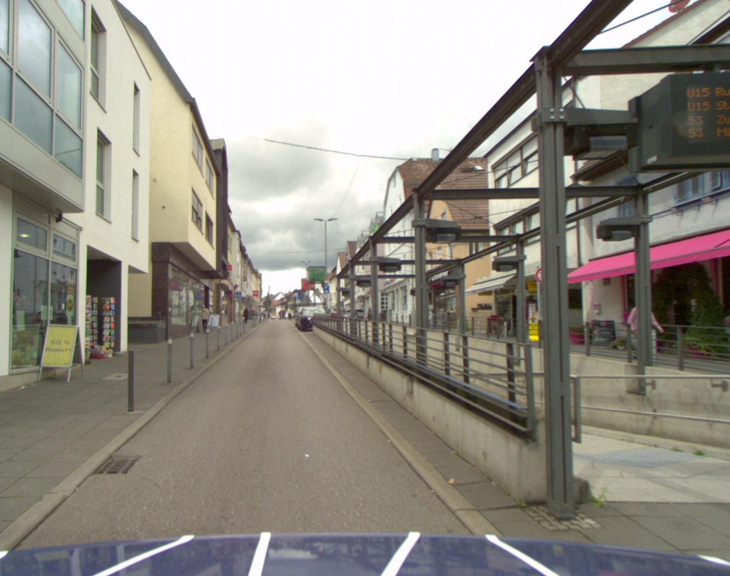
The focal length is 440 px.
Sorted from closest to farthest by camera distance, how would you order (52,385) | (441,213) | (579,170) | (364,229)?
(579,170), (52,385), (441,213), (364,229)

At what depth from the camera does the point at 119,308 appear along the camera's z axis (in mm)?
12226

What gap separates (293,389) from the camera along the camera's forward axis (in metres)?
8.13

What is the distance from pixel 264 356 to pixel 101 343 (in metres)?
5.32

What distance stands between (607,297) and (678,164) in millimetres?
16631

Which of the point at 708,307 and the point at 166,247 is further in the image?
the point at 166,247

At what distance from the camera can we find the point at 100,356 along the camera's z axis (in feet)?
36.2

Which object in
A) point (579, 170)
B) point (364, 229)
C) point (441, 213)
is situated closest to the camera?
point (579, 170)

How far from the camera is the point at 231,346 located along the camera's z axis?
1761cm

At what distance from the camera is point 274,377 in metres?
10.2

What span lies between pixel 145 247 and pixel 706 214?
17245 millimetres

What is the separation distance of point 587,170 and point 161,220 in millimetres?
18129

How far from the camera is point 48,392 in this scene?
281 inches

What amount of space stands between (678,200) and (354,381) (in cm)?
1233

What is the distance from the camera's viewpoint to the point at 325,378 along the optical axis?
9.40 metres

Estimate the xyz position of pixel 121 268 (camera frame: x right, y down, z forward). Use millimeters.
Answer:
(-7645, -642, 12363)

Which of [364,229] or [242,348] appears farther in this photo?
[364,229]

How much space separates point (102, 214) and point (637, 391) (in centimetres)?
1251

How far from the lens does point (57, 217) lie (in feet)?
26.7

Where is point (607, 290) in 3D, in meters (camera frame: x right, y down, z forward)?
(8.39, 0.17, 18.66)

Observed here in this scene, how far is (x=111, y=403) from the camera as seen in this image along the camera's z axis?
21.8 ft

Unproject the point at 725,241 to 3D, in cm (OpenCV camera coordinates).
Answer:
(837, -106, 1312)
